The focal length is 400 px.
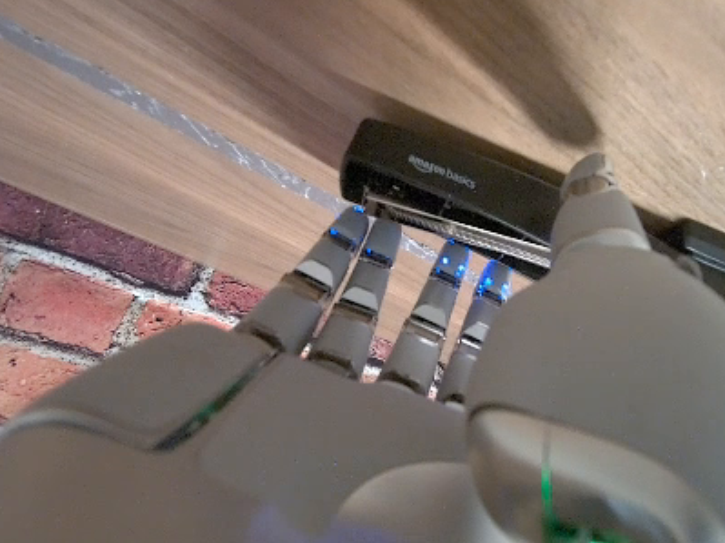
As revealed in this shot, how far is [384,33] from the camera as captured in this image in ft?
0.42

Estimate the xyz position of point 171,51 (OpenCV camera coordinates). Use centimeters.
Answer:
(-7.1, -7.8, 17.4)

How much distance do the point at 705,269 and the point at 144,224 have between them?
410 millimetres

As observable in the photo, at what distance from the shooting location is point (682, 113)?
0.360 feet

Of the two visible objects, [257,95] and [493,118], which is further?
[257,95]

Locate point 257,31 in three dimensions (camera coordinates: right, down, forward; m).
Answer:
(-0.034, -0.075, 0.148)

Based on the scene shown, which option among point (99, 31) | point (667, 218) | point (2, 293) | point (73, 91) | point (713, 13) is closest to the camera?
point (713, 13)

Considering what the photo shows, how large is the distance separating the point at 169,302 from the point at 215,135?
10.66 inches

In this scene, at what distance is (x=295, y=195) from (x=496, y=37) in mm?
153

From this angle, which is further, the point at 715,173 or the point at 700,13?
the point at 715,173

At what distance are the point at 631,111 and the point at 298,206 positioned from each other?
186mm

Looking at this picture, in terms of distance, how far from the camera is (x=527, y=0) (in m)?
0.10

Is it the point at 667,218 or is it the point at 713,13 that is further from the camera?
the point at 667,218

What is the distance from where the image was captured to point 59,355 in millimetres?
405

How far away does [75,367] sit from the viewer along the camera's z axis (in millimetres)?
407

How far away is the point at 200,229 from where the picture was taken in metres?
0.36

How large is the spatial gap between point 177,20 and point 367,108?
70 mm

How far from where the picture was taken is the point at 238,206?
0.29 meters

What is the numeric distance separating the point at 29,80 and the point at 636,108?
10.81 inches

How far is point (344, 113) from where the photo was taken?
0.550 ft

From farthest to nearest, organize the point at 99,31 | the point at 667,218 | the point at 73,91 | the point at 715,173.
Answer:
the point at 73,91
the point at 99,31
the point at 667,218
the point at 715,173

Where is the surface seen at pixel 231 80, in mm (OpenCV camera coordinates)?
(-50, -70, 176)

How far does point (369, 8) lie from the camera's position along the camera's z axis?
0.12 meters
